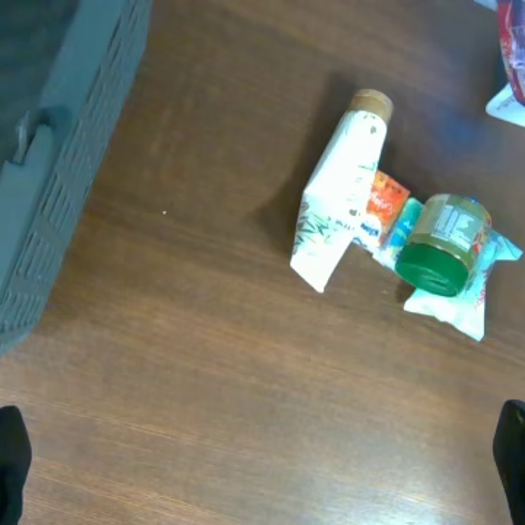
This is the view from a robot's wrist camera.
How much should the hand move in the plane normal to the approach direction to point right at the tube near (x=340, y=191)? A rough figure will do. Right: 7 cm, down: 7 cm
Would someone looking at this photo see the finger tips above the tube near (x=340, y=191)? No
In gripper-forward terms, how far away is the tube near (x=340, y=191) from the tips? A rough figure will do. Approx. 39 cm
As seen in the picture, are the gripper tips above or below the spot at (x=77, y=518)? Above
